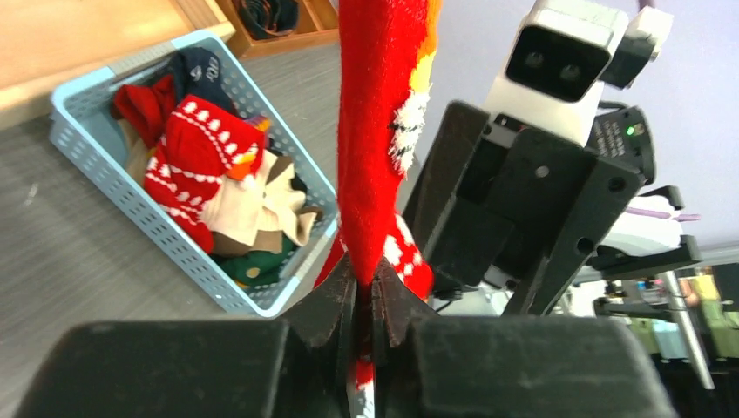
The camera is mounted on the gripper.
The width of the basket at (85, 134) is 297 millimeters.
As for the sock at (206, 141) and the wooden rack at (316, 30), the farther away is the wooden rack.
